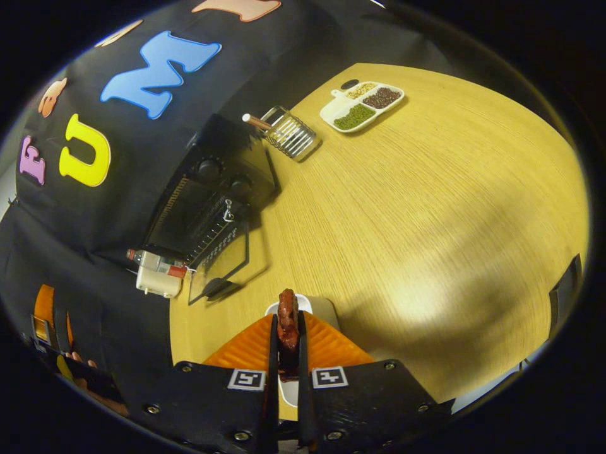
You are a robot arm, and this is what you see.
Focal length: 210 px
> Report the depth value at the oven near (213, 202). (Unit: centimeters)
47.1
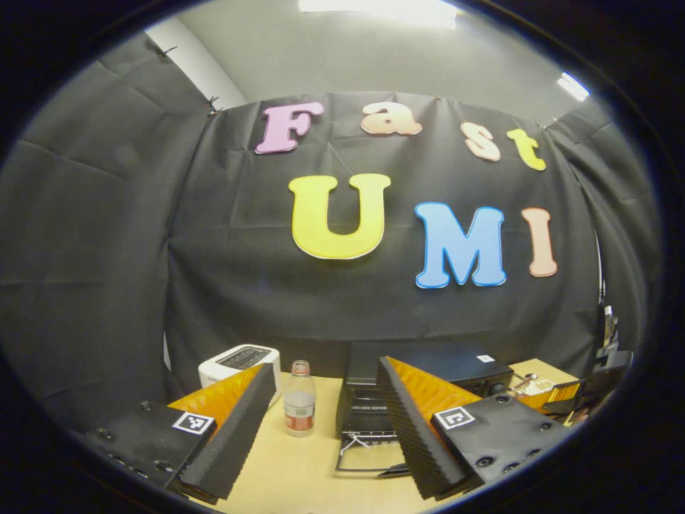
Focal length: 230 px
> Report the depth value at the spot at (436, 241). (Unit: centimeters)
72.6
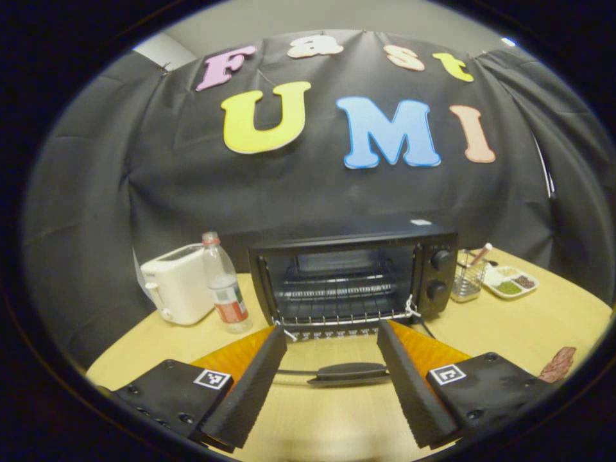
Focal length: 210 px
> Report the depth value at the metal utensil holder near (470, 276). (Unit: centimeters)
33.7
